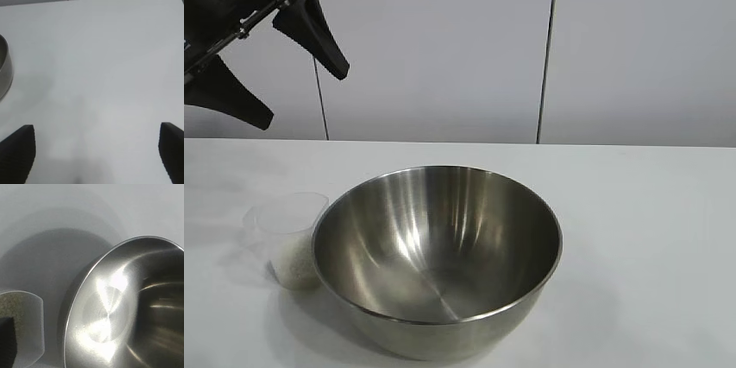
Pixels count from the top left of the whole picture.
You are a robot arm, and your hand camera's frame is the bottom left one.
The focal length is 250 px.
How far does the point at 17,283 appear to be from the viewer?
30.9 centimetres

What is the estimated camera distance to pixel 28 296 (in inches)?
11.67

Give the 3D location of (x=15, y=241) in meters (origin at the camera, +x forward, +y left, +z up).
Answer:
(0.305, 0.090, 0.041)

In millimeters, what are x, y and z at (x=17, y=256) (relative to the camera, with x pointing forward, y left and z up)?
(307, 89, 24)

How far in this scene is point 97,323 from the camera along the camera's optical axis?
35.2 centimetres

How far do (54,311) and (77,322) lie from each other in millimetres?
35

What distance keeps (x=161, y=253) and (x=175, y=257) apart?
1.6 centimetres

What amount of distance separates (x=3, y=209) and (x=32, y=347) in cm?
16.1

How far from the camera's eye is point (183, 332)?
321 mm

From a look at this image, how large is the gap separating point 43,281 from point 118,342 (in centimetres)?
14.0

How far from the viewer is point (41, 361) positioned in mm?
331

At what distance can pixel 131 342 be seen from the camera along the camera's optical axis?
0.360 m

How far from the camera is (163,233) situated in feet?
1.376

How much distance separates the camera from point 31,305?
0.299 meters
